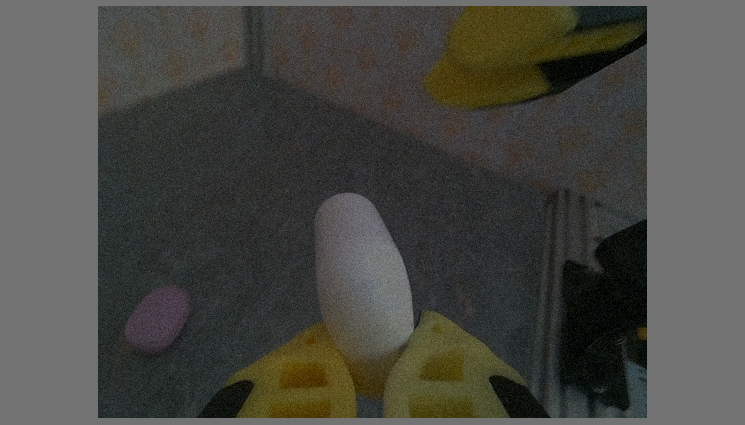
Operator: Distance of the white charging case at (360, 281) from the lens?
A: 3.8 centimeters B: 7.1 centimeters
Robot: B
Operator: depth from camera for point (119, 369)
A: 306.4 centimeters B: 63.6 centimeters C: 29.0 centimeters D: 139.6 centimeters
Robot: C
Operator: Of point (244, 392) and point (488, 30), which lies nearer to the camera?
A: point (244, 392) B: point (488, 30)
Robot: A
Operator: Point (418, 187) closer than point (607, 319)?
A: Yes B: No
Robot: B
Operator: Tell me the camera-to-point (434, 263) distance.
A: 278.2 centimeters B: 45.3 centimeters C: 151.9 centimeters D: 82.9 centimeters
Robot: B
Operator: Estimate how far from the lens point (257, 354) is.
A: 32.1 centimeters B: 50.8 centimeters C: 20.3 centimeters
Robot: A
